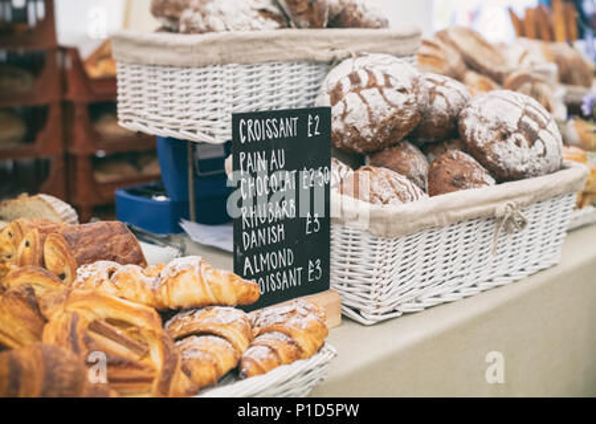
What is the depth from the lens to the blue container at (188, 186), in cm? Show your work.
Edges: (194, 142), (194, 221)
True size across the line of sight ~ 24.4 cm
Apparent size = 221 - 142 = 79 px
Focal length ~ 600 px
Distance = focal length * true size / apparent size = 600 * 24.4 / 79 = 185.3 cm
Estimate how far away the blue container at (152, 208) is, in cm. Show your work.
Edges: (114, 207), (182, 207)
True size across the line of sight ~ 21.1 cm
Apparent size = 182 - 114 = 68 px
Distance = focal length * true size / apparent size = 600 * 21.1 / 68 = 186.2 cm
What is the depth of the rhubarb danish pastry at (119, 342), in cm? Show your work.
Edges: (42, 340), (190, 383)
True size across the line of sight ~ 21.4 cm
Apparent size = sqrt((190 - 42)**2 + (383 - 340)**2) = 154 px
Distance = focal length * true size / apparent size = 600 * 21.4 / 154 = 83.4 cm
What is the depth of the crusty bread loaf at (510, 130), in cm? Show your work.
Edges: (458, 135), (561, 135)
True size across the line of sight ~ 26.3 cm
Apparent size = 561 - 458 = 103 px
Distance = focal length * true size / apparent size = 600 * 26.3 / 103 = 153.2 cm
